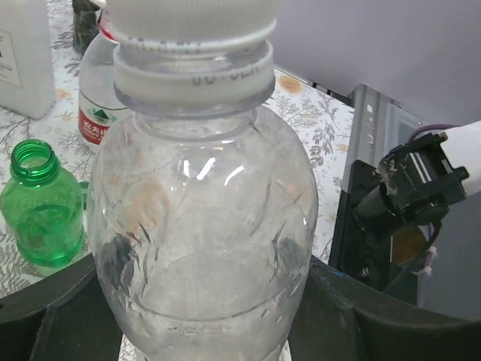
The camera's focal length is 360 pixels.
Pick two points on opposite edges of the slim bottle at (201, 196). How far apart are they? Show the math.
Physical size: about 5.5 cm
Edges: (88, 196), (316, 196)
Size in the image = 316 - 88 = 228 px
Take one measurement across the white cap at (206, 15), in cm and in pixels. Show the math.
Physical size: about 2.7 cm
Edges: (110, 15), (275, 15)
Size in the image = 275 - 110 = 165 px
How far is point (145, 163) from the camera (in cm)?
7.0
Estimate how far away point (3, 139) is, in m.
0.41
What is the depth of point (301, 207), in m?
0.08
